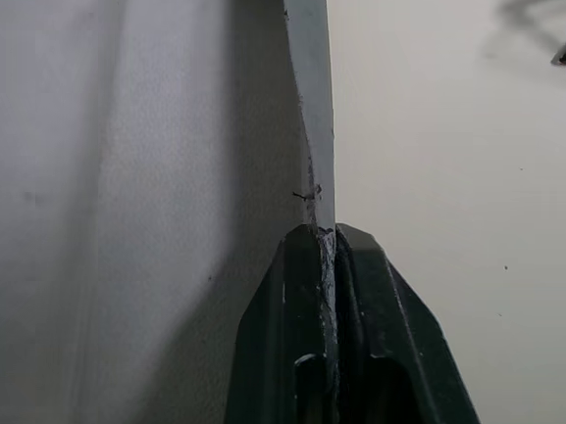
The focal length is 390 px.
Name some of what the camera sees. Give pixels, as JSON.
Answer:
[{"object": "case", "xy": [308, 96]}]

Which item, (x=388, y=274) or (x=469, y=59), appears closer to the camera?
(x=388, y=274)

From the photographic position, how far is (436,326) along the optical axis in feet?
0.21

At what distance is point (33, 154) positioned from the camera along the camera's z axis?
0.361 ft

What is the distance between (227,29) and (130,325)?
93mm

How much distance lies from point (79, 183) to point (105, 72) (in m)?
0.04

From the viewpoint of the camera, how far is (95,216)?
10.1 centimetres

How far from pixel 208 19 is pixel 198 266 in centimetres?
8.2

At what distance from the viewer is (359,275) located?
6.8 centimetres

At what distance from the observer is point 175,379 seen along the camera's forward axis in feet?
0.28

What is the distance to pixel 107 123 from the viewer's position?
112 millimetres

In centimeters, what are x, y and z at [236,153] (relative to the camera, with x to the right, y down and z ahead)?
(-1.3, -1.7, 10.9)

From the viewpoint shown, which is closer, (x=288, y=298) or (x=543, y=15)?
(x=288, y=298)

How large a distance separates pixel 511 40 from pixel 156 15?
0.401 ft

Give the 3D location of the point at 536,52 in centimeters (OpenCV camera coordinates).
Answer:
(8.7, -5.5, 12.9)

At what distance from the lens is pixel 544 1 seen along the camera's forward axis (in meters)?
0.14

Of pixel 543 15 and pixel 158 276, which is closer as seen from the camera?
pixel 158 276

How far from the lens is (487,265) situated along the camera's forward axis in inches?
4.20
